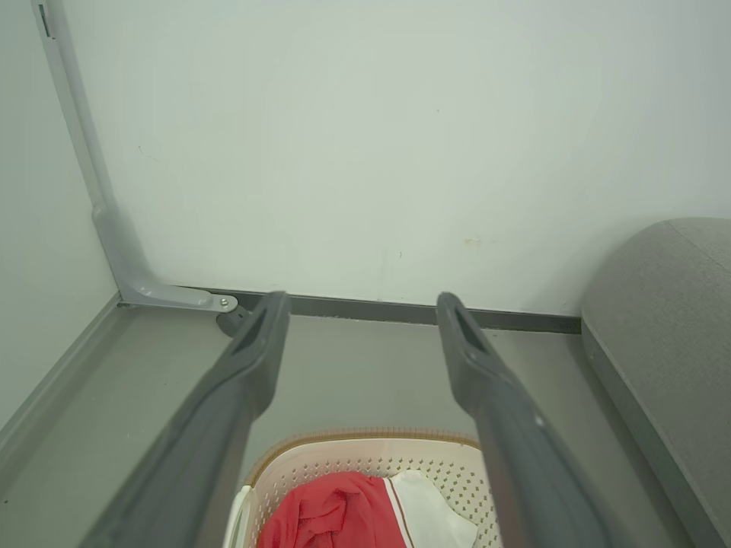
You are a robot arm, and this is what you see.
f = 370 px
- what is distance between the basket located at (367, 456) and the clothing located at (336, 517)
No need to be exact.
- Around 0.08 m.
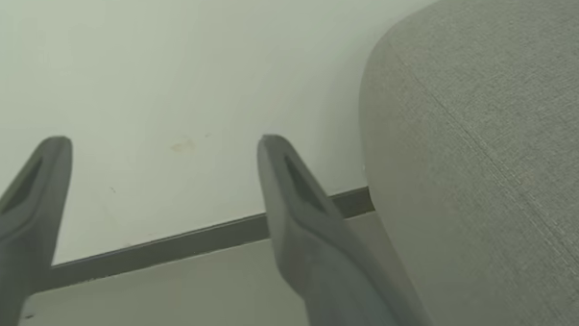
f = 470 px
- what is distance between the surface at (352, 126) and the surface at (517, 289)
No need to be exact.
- Around 0.39 m.
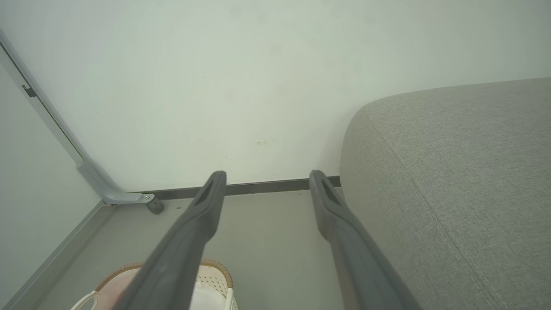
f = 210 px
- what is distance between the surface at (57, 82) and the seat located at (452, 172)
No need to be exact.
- Around 0.94 m.
